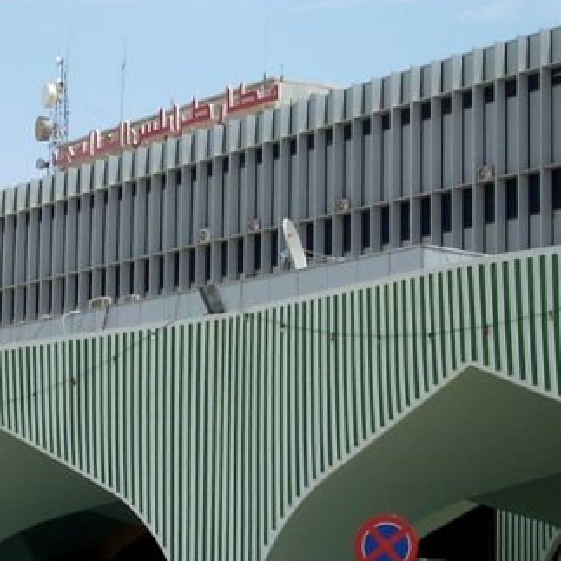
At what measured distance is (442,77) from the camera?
43.2 metres

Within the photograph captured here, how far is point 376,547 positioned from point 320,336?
7197 mm

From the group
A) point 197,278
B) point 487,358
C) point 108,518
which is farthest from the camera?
point 197,278

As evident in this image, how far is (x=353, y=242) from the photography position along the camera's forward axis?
45.0 metres

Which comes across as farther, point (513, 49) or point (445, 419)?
point (513, 49)

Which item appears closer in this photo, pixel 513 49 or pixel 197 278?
pixel 513 49

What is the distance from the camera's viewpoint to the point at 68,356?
25261 mm

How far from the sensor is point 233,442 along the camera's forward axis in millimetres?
22578

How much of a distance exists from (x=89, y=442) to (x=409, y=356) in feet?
20.5

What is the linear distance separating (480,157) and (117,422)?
19.4 metres

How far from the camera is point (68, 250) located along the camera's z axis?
5377 centimetres

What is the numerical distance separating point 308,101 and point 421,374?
27.3m

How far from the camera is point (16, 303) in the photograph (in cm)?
5536

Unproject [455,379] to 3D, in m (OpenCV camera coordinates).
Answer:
(1.83, 1.04, 19.60)

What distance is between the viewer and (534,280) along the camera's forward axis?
1892 centimetres

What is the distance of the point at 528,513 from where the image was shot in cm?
2849

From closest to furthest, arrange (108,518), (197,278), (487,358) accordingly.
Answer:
(487,358) → (108,518) → (197,278)

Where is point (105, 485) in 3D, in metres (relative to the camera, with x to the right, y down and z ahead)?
(-2.32, 2.71, 24.67)

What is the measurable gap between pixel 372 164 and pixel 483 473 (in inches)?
889

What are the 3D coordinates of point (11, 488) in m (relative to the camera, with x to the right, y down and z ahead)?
(-4.13, 3.20, 28.62)

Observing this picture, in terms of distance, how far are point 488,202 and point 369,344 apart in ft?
70.8

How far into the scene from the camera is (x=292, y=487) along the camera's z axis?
21675 millimetres

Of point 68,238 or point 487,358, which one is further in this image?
point 68,238
